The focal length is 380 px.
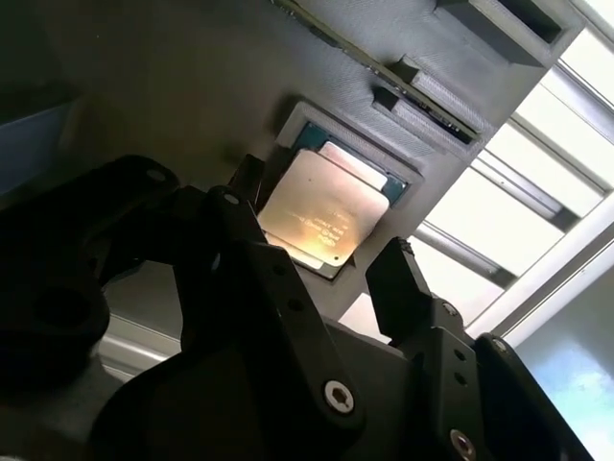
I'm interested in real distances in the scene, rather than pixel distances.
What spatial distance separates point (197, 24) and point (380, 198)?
0.291 feet

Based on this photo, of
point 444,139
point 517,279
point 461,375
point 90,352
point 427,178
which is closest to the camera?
point 90,352

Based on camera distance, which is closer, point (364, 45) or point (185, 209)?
point (185, 209)

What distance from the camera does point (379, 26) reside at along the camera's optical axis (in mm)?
129

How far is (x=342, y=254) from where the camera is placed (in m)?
0.16

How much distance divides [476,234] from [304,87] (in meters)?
0.11

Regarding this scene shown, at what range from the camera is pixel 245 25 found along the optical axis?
0.420 feet

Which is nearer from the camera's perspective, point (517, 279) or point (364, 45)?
point (364, 45)

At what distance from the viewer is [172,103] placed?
0.455 feet

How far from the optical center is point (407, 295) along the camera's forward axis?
0.13m

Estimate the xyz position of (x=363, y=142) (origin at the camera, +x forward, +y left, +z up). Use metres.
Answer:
(0.138, -0.021, 0.032)

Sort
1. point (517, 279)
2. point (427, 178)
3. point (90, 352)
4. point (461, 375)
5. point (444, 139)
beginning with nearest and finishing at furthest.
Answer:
point (90, 352)
point (461, 375)
point (444, 139)
point (427, 178)
point (517, 279)

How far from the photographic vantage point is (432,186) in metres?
0.16

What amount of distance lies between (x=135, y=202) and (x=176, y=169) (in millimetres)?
64

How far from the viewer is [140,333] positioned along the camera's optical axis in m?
0.20

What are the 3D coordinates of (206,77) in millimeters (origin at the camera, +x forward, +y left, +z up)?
(135, 36, 55)

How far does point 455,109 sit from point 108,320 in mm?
114

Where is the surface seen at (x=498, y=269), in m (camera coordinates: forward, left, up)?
(0.193, -0.098, -0.020)

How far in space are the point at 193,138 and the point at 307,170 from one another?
4.6cm

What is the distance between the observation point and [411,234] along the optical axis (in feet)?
0.56

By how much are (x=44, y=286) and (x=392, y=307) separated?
103 mm

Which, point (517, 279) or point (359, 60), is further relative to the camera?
point (517, 279)

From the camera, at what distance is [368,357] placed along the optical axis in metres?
0.09
